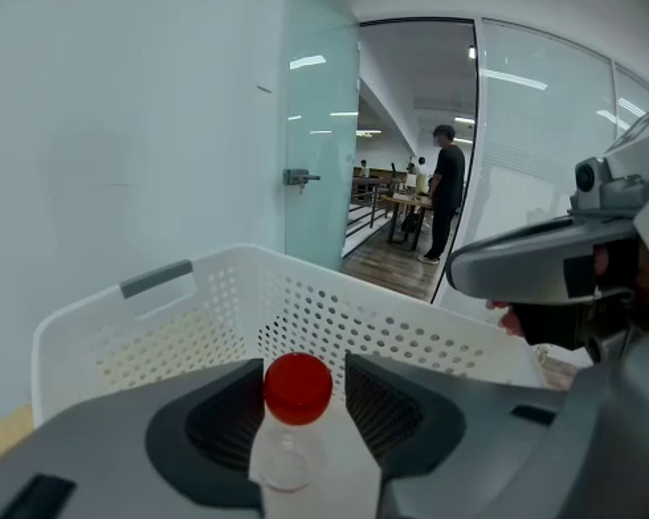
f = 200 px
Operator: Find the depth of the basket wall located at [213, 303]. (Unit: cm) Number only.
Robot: 23.7
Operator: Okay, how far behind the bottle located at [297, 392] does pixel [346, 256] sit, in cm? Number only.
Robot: 257.9
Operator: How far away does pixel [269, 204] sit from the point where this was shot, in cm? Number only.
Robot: 96.1
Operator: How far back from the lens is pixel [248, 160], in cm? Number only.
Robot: 76.4
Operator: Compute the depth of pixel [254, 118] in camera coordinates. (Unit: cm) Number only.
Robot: 71.6
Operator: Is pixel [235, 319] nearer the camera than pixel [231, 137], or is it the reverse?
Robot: pixel [235, 319]
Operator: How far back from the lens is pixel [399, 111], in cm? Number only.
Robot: 306.4
